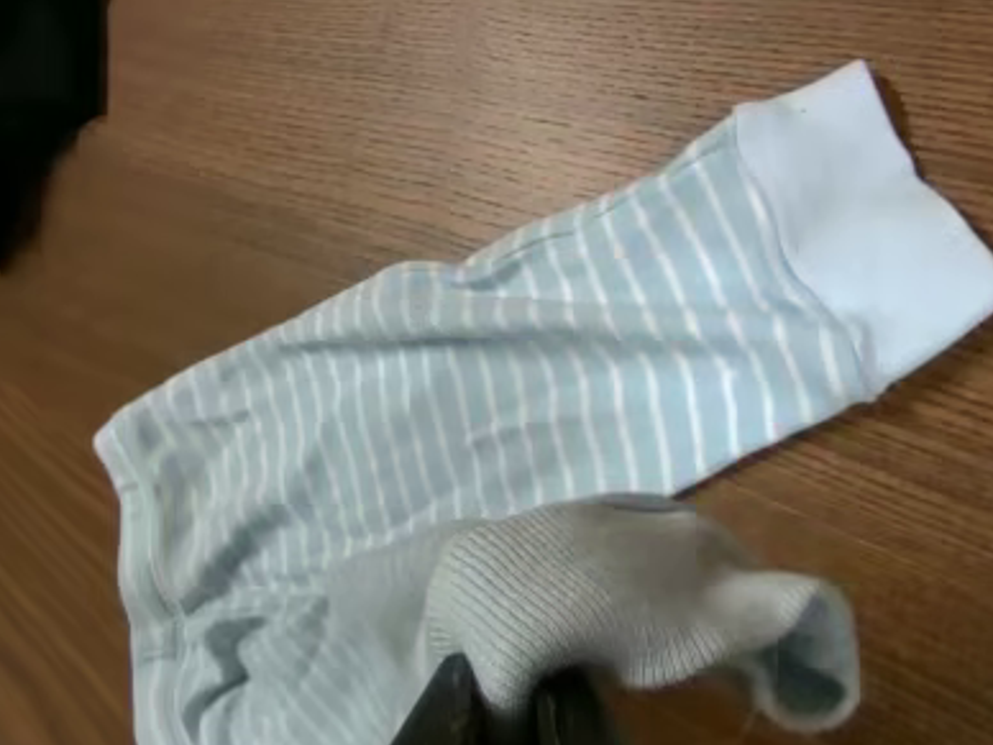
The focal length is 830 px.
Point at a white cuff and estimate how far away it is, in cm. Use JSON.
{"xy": [886, 254], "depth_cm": 19.1}
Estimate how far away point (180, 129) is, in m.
0.335
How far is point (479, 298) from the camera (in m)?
0.242
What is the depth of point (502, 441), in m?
0.246
